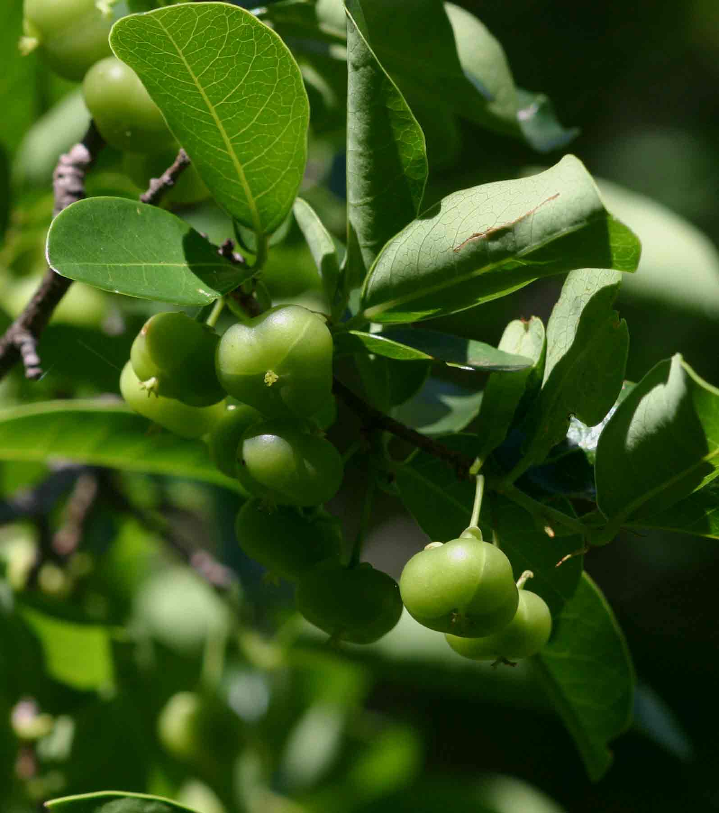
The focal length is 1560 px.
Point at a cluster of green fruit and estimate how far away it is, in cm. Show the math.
Position in the image: (266, 449)
Opposite edges: (176, 312), (374, 639)
Size in pixels = sqrt((374 - 176)**2 + (639 - 312)**2) = 382 px
Actual size ~ 4.7 cm
Distance from the camera = focal length * actual size / size in pixels = 1560 * 4.7 / 382 = 19.2 cm
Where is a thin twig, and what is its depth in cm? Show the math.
Position in the image: (402, 430)
Opposite edges: (332, 388), (469, 469)
Size in pixels = sqrt((469 - 332)**2 + (469 - 388)**2) = 159 px
Actual size ~ 2.1 cm
Distance from the camera = focal length * actual size / size in pixels = 1560 * 2.1 / 159 = 20.6 cm
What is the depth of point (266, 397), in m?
0.183
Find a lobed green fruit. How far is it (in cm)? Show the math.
Position in the image: (460, 587)
Opposite edges: (400, 580), (517, 595)
Size in pixels = sqrt((517 - 400)**2 + (595 - 580)**2) = 118 px
Actual size ~ 1.4 cm
Distance from the camera = focal length * actual size / size in pixels = 1560 * 1.4 / 118 = 18.5 cm
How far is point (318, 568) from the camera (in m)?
0.195
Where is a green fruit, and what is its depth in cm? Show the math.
Position in the image: (279, 363)
Opposite edges: (217, 353), (331, 371)
Size in pixels = sqrt((331 - 217)**2 + (371 - 353)**2) = 115 px
Actual size ~ 1.4 cm
Distance from the camera = focal length * actual size / size in pixels = 1560 * 1.4 / 115 = 19.0 cm
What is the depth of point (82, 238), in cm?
18.3
